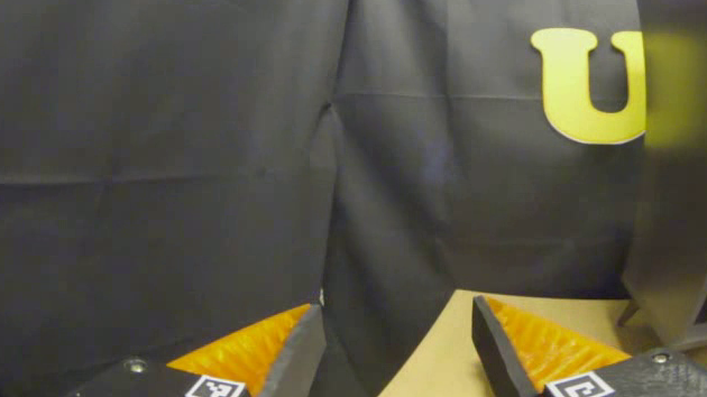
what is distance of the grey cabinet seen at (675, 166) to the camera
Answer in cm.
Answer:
41.0 cm
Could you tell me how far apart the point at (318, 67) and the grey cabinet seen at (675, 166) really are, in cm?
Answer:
88.8 cm
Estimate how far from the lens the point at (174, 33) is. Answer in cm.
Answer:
56.0 cm
